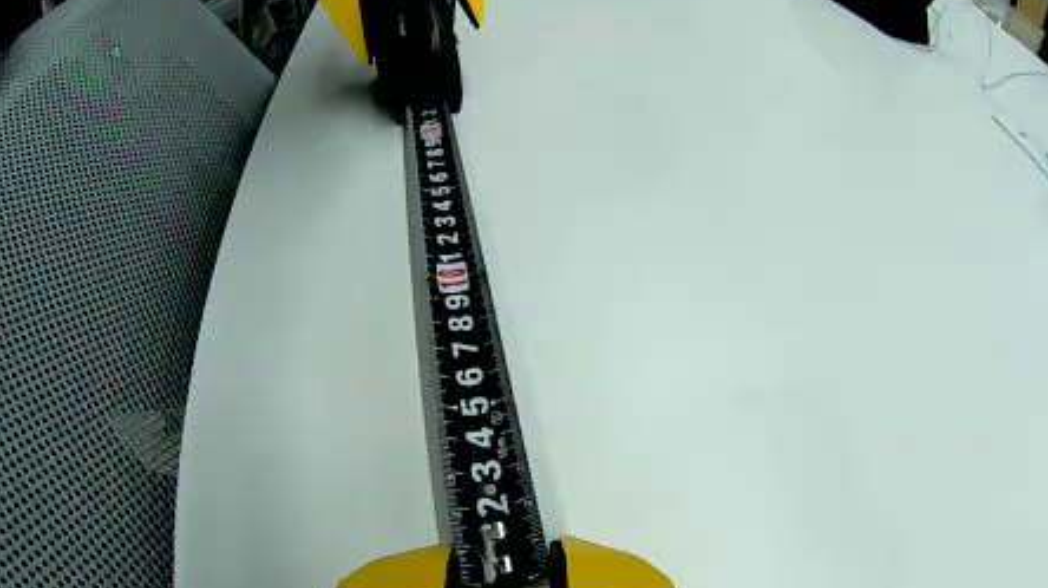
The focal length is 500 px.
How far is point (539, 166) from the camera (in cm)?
22.5
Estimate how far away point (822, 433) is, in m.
0.136
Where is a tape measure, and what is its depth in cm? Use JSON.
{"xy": [496, 537], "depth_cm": 11.7}
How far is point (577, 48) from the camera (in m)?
0.297
